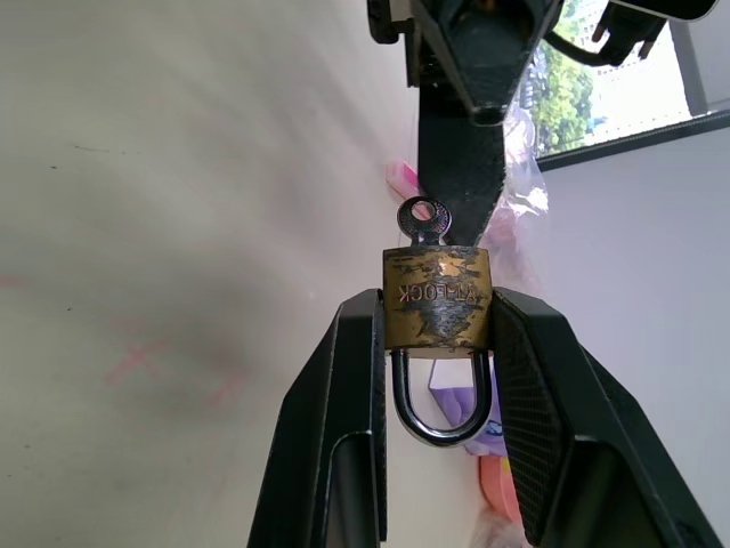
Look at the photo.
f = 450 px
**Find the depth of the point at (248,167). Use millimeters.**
252 millimetres or so.

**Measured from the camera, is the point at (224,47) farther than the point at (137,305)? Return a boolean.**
True

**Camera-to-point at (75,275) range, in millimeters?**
Its depth is about 158 millimetres.

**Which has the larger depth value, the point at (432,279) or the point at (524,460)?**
Looks like the point at (432,279).

